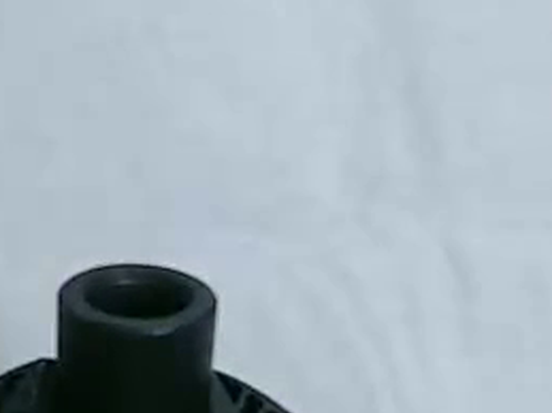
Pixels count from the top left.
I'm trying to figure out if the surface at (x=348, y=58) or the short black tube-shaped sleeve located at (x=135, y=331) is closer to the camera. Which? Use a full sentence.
Comparing the surface at (x=348, y=58) and the short black tube-shaped sleeve located at (x=135, y=331), the smaller distance from the camera belongs to the short black tube-shaped sleeve located at (x=135, y=331).

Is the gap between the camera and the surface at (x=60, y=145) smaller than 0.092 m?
no

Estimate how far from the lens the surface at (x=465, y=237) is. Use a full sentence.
The surface at (x=465, y=237) appears at a camera distance of 0.212 m.

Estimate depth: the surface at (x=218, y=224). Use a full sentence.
Measured from the camera, the surface at (x=218, y=224) is 0.207 m away.

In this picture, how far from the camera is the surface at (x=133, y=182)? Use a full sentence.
From the viewpoint of this photo, the surface at (x=133, y=182) is 0.208 m away.

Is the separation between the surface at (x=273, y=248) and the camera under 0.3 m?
yes

